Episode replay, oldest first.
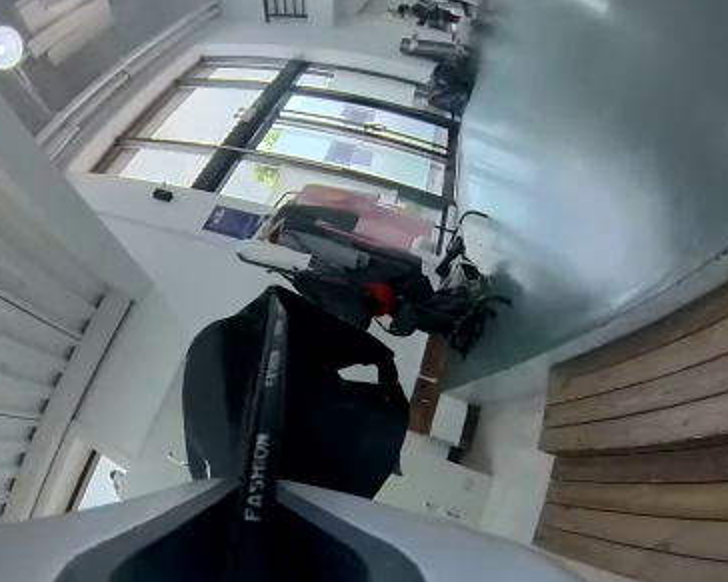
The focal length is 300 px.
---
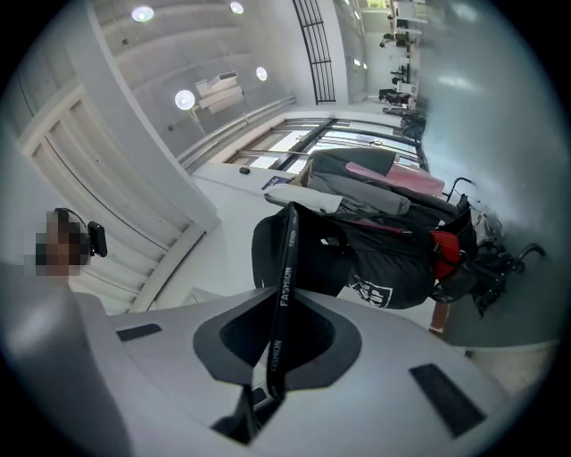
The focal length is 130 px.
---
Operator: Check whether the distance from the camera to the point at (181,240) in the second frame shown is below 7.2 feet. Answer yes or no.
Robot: yes
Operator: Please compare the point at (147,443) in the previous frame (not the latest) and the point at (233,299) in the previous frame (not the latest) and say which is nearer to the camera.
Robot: the point at (147,443) in the previous frame (not the latest)
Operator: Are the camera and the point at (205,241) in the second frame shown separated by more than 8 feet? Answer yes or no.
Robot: no
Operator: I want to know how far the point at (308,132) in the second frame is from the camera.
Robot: 11.1 feet
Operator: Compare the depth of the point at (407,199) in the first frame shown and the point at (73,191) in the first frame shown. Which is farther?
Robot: the point at (407,199) in the first frame shown
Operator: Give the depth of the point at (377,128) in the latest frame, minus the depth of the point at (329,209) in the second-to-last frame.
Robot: 3.2 feet
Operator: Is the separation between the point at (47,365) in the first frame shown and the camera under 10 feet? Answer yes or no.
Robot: yes
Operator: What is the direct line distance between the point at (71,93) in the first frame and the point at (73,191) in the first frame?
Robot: 11.8 feet
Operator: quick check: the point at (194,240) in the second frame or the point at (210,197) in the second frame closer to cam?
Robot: the point at (194,240) in the second frame
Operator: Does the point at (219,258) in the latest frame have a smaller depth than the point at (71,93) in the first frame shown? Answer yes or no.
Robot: yes
